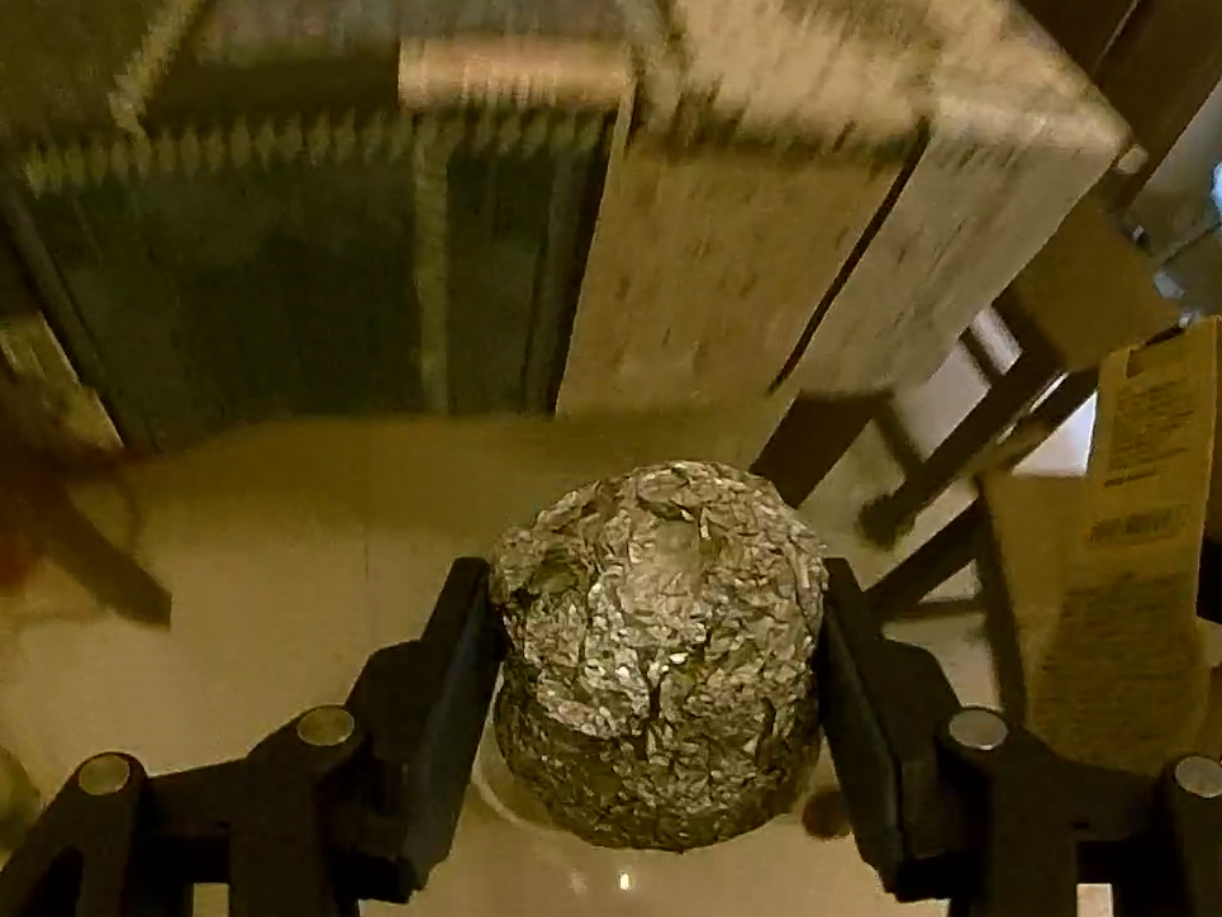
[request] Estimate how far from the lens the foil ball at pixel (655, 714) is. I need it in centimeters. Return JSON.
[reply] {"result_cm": 10}
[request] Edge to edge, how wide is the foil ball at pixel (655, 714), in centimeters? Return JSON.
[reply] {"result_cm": 4}
